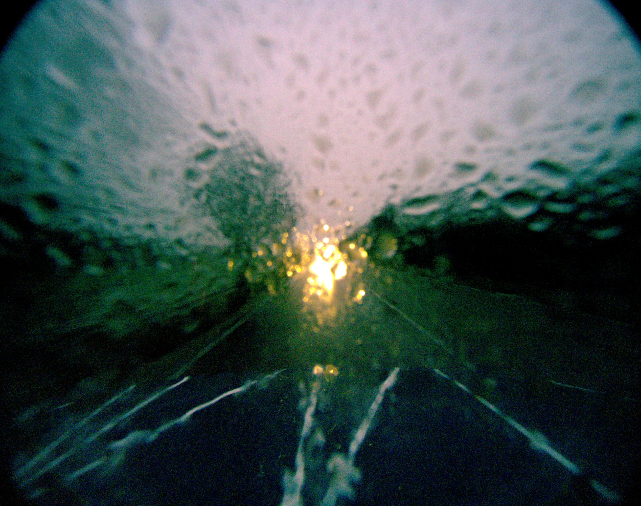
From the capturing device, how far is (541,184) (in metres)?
16.4

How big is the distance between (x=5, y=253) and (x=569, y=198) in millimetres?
20438

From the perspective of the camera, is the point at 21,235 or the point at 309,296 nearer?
the point at 21,235

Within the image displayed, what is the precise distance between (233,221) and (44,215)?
1204cm

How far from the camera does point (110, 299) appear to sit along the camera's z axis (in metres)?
20.1

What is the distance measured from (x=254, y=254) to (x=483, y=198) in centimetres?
1937

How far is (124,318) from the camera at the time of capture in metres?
12.8

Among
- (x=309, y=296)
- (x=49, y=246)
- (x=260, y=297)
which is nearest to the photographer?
(x=49, y=246)

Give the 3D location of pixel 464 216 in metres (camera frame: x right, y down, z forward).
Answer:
(11.73, -3.24, 18.49)

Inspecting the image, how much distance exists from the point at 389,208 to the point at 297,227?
58.0 ft

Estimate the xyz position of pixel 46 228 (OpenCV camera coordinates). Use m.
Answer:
(-5.64, -0.56, 4.61)

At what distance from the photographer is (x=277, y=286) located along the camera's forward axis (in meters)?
12.3

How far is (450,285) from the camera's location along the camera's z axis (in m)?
10.2

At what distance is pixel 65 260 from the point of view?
530 centimetres

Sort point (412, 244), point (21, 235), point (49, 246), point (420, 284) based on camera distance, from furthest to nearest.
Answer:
point (412, 244) > point (420, 284) > point (49, 246) > point (21, 235)

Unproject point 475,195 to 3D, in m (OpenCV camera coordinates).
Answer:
(12.54, -4.93, 18.36)

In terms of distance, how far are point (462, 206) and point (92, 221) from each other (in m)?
21.5

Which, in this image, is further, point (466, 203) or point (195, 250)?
point (466, 203)

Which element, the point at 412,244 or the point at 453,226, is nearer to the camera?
the point at 453,226

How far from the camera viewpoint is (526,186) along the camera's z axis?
17390 mm

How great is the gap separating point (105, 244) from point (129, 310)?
13976mm

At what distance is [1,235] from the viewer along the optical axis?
13.0 feet

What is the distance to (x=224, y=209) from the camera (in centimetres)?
1539
